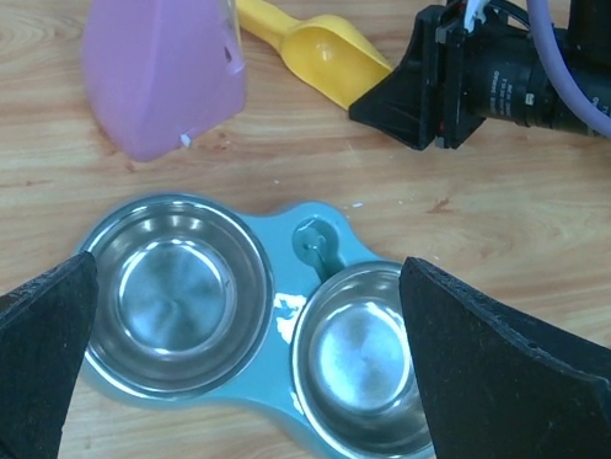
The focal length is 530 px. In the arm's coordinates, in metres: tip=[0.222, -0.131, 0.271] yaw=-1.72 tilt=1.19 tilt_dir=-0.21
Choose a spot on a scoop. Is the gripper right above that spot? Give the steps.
Scoop: pixel (332, 57)
Spot straight below the gripper: (194, 329)
Offset right in the picture: about 0.099 m
Offset up in the picture: about 0.213 m
Picture right, in the arm's axes = (cos(yaw), sin(yaw)) = (cos(-1.72), sin(-1.72)) = (-0.149, -0.989)
Picture up, in the arm's axes = (-sin(yaw), cos(yaw)) = (0.989, -0.149)
Move = offset right * picture right + offset up * picture up = 0.099 * (-0.149, -0.989) + 0.213 * (0.989, -0.149) = (0.196, -0.130) m
Goal = tip + move = (0.222, -0.131) + (0.196, -0.130) = (0.418, -0.261) m
Distance to move = sqrt(0.196^2 + (-0.130)^2) = 0.235 m
Lined up (within 0.02 m)? 0.235 >= 0.02, so no
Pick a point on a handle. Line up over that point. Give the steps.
Handle: pixel (267, 22)
Spot straight below the gripper: (194, 329)
Offset right in the picture: about 0.046 m
Offset up in the picture: about 0.239 m
Picture right, in the arm's axes = (cos(yaw), sin(yaw)) = (cos(-1.72), sin(-1.72)) = (-0.149, -0.989)
Picture up, in the arm's axes = (-sin(yaw), cos(yaw)) = (0.989, -0.149)
Move = offset right * picture right + offset up * picture up = 0.046 * (-0.149, -0.989) + 0.239 * (0.989, -0.149) = (0.230, -0.081) m
Goal = tip + move = (0.222, -0.131) + (0.230, -0.081) = (0.452, -0.212) m
Distance to move = sqrt(0.230^2 + (-0.081)^2) = 0.244 m
Lined up before the move (within 0.02 m)? 0.244 >= 0.02, so no
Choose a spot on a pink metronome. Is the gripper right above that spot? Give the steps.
Pink metronome: pixel (161, 59)
Spot straight below the gripper: (194, 329)
Offset right in the picture: about -0.032 m
Offset up in the picture: about 0.148 m
Picture right, in the arm's axes = (cos(yaw), sin(yaw)) = (cos(-1.72), sin(-1.72)) = (-0.149, -0.989)
Picture up, in the arm's axes = (-sin(yaw), cos(yaw)) = (0.989, -0.149)
Move = offset right * picture right + offset up * picture up = -0.032 * (-0.149, -0.989) + 0.148 * (0.989, -0.149) = (0.151, 0.010) m
Goal = tip + move = (0.222, -0.131) + (0.151, 0.010) = (0.373, -0.121) m
Distance to move = sqrt(0.151^2 + 0.010^2) = 0.151 m
Lined up (within 0.02 m)? 0.151 >= 0.02, so no
